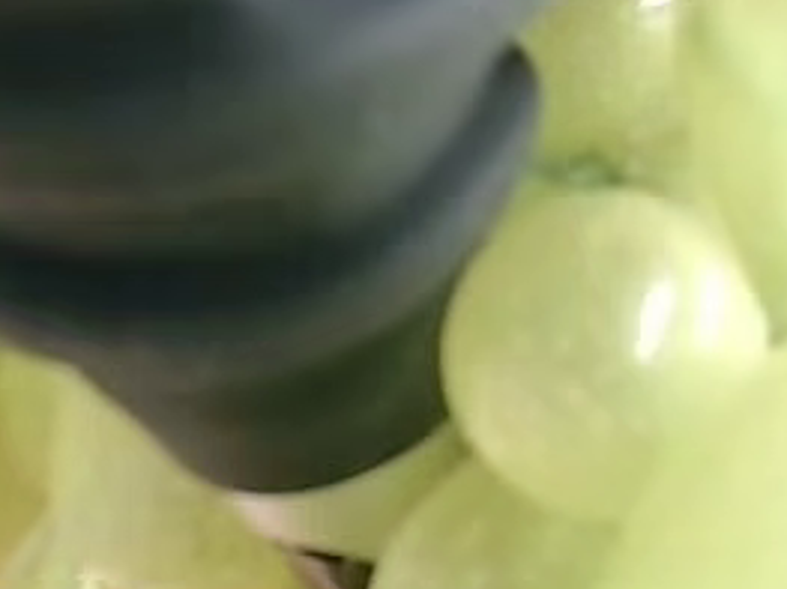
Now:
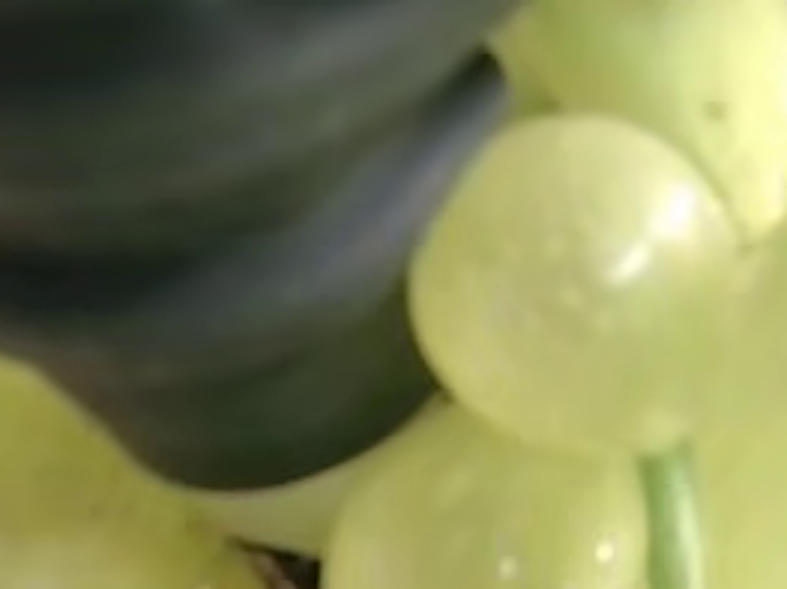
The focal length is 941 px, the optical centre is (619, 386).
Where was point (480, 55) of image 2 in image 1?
on the gripper
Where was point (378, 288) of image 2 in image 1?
moved
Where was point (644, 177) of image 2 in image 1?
moved
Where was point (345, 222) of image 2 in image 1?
moved
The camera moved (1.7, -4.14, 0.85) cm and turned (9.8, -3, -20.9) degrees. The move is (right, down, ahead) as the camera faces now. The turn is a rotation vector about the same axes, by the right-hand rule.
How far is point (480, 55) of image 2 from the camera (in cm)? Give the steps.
Same point in image 1: it moves with the camera, so can't triangulate
Depth by eye: about 7.1 cm
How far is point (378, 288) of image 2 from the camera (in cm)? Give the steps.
Same point in image 1: it moved, so can't triangulate
Depth by eye: about 7.8 cm
